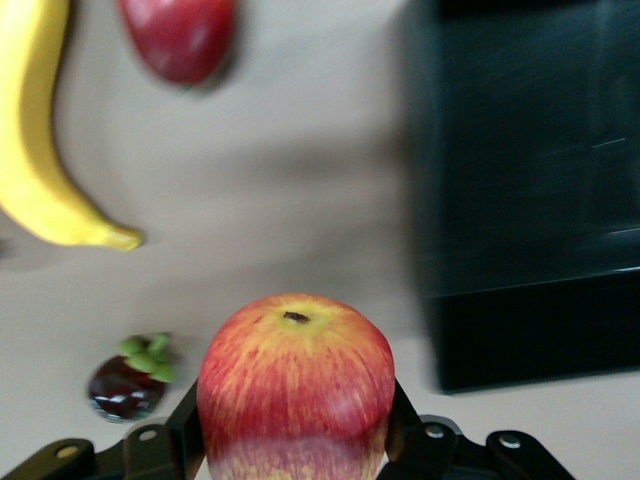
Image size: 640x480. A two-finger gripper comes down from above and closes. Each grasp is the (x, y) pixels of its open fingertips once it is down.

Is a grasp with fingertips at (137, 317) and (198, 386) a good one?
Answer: No

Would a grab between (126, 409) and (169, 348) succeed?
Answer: Yes

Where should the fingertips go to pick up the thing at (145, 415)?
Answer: [[88, 354], [179, 393]]

